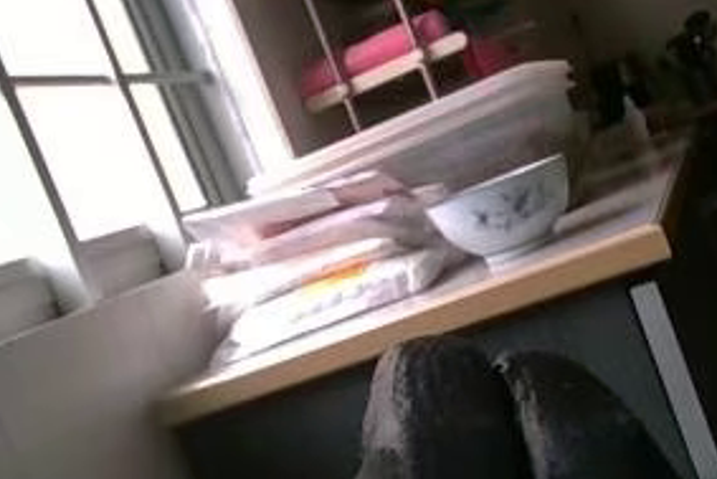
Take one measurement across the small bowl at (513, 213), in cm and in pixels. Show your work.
Actual size: about 10.0 cm
Edges: (447, 240), (569, 191)
Apparent size = sqrt((569 - 447)^2 + (240 - 191)^2) = 131 px
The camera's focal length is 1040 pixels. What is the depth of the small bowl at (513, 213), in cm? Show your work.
Depth = focal length * actual size / apparent size = 1040 * 10.0 / 131 = 79.4 cm
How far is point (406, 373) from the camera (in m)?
0.088
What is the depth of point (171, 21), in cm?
116.3
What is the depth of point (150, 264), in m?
0.997
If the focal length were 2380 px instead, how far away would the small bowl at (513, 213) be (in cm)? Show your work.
Depth = focal length * actual size / apparent size = 2380 * 10.0 / 131 = 181.7 cm
